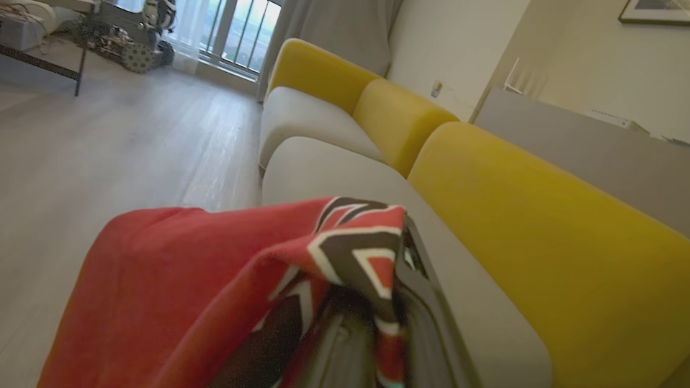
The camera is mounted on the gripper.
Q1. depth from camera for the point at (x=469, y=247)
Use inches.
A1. 43.9 inches

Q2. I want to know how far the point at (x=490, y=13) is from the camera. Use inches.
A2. 77.1 inches

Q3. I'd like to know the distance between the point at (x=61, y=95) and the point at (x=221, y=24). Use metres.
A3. 1.862 metres

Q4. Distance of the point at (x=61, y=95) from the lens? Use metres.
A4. 1.806 metres

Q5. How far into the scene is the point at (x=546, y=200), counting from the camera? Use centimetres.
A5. 91.5 centimetres

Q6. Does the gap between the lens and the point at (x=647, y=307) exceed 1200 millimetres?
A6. no

